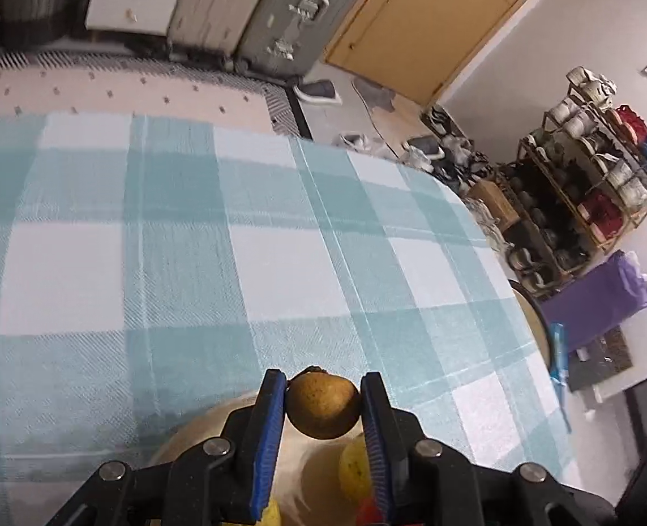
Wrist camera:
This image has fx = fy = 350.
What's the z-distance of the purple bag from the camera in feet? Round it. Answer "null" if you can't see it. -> 4
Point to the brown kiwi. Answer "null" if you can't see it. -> <322, 409>
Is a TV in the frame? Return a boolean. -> false
